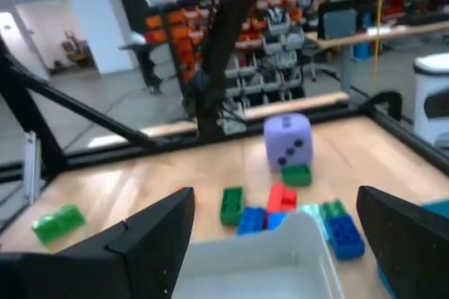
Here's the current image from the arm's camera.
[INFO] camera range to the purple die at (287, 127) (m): 0.454
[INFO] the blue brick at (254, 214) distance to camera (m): 0.361
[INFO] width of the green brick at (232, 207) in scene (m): 0.032
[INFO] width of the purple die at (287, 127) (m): 0.078
